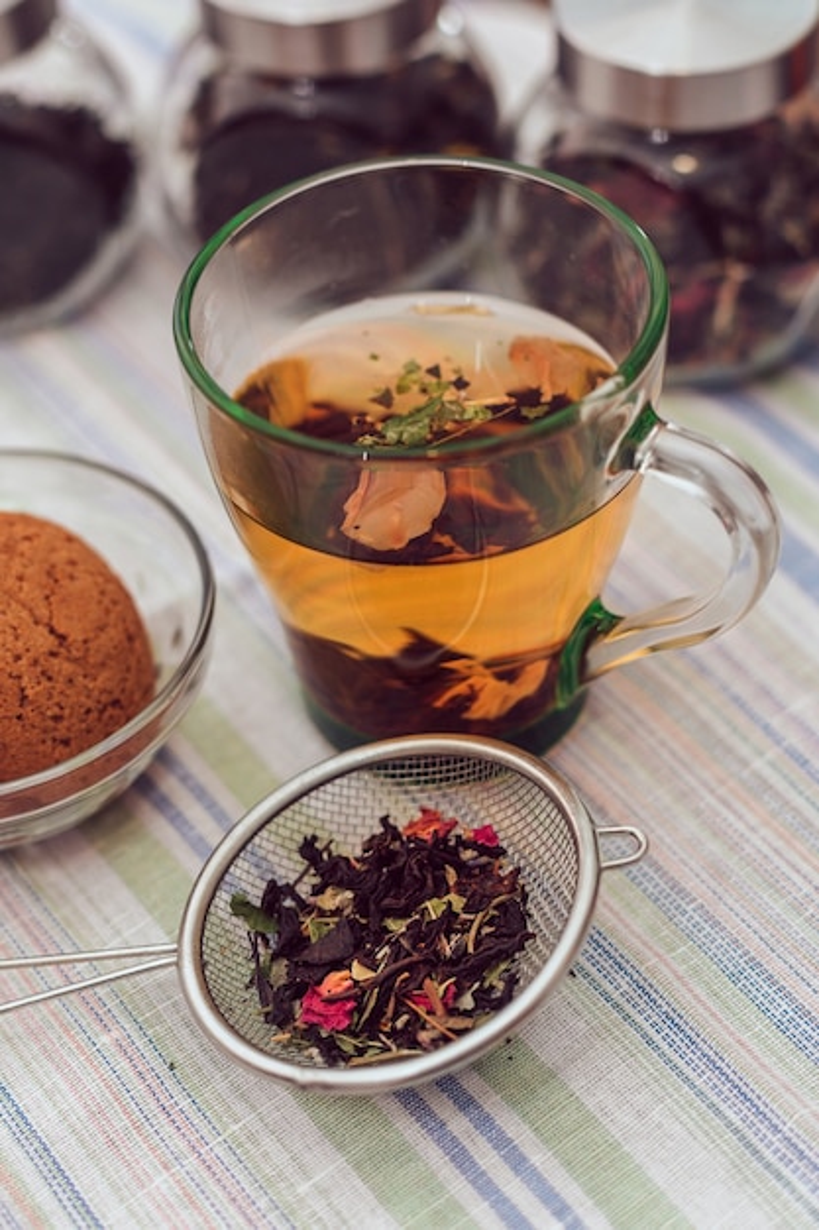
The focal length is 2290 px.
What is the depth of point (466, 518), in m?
0.43
